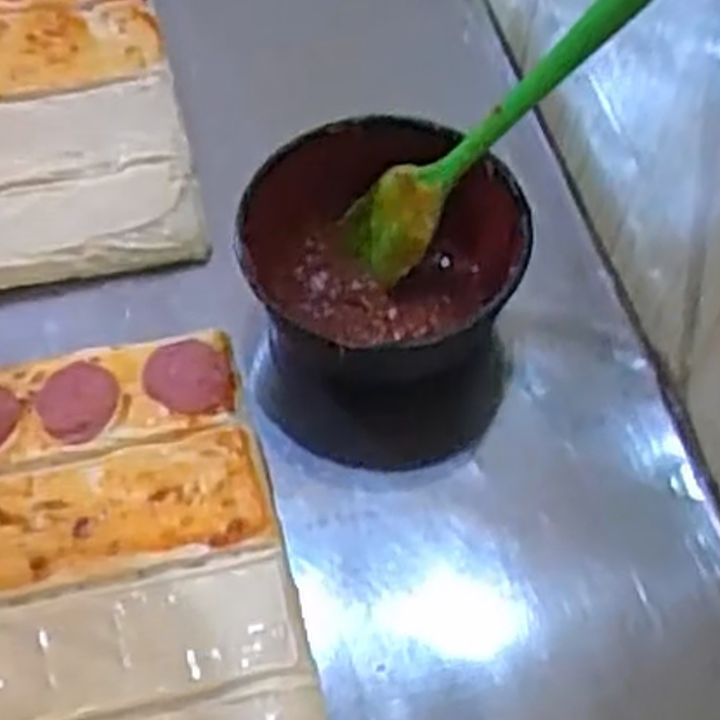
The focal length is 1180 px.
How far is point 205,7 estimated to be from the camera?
32.90 inches

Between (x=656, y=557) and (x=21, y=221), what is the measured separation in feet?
1.244

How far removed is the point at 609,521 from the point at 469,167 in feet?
0.625

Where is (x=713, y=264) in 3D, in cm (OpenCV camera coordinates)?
(17.3, -4.6, 58.6)

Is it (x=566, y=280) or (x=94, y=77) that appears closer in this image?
(x=566, y=280)

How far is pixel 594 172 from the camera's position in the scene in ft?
2.280

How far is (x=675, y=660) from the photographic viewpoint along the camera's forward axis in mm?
550

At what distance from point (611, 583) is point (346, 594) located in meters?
0.129

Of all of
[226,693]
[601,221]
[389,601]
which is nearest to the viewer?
[226,693]

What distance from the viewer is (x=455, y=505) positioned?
58.8 centimetres

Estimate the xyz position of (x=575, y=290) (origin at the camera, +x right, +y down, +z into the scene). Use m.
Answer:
(0.115, -0.037, 0.638)

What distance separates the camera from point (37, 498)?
55.3 cm

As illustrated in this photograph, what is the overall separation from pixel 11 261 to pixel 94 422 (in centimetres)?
11.5

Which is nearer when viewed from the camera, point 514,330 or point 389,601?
point 389,601

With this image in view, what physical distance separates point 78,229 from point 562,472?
290 mm

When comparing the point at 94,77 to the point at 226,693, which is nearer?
the point at 226,693

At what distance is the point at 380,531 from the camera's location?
0.578 m

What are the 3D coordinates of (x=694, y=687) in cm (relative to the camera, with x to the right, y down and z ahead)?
(15.4, 15.1, 54.0)

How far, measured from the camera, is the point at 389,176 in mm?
627

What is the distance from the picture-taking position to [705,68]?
57.0 cm

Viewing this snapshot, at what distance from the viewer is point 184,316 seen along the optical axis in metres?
0.659

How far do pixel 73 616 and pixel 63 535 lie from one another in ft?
0.142

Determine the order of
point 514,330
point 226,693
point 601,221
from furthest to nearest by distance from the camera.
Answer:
point 601,221
point 514,330
point 226,693
